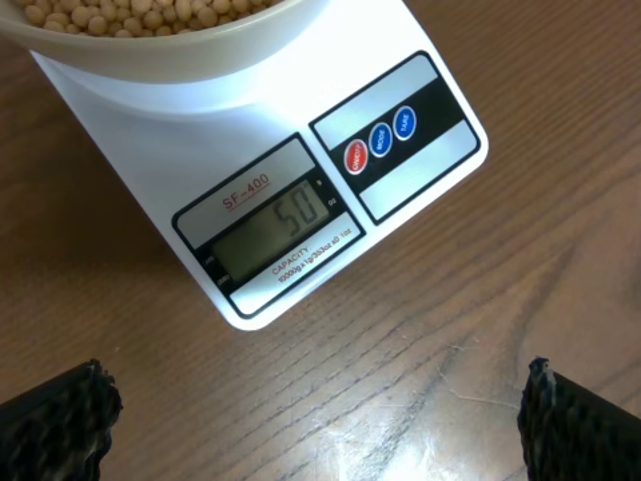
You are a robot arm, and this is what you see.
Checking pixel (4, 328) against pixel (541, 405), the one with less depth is pixel (541, 405).
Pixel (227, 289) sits 18.8 centimetres from the camera.
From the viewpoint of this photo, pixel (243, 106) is 19.0 centimetres away.
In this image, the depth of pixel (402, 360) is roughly 21.3 centimetres.
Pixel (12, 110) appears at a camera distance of 19.6 centimetres.
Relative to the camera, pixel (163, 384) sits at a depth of 19.5 centimetres.
